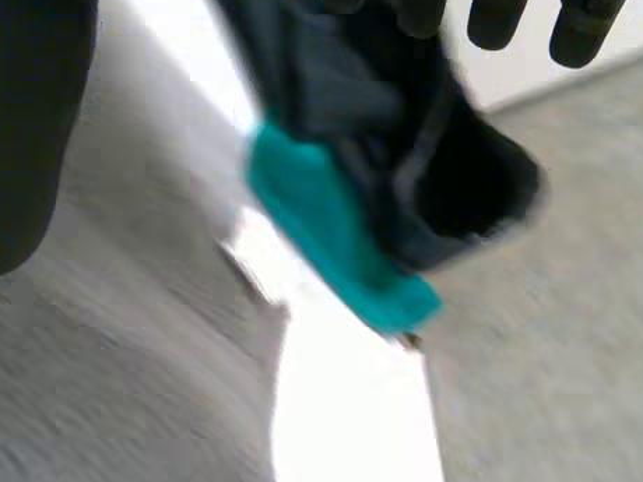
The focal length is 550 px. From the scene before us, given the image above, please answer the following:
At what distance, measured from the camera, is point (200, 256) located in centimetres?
29.4

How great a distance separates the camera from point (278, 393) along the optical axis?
1.064 ft

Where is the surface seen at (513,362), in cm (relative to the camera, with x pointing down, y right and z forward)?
(14.5, 23.0, 66.0)

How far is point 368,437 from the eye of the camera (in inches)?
17.16

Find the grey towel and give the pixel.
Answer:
[45, 461]

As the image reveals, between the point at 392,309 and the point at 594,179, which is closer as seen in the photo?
the point at 392,309

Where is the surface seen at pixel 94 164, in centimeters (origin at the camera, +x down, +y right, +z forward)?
(-3.4, -10.0, 24.2)

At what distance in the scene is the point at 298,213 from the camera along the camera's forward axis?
407 millimetres

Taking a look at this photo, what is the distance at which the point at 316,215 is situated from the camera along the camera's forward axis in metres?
0.422

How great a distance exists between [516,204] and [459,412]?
0.308 m

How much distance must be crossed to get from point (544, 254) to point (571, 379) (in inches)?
6.52

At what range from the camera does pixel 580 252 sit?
692 millimetres

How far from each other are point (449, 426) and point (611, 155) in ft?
1.386

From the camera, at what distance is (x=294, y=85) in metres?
0.408

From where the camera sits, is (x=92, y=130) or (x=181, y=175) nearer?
(x=92, y=130)

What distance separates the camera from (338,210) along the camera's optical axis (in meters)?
0.444

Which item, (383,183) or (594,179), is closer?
(383,183)

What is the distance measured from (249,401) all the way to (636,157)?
2.152 ft
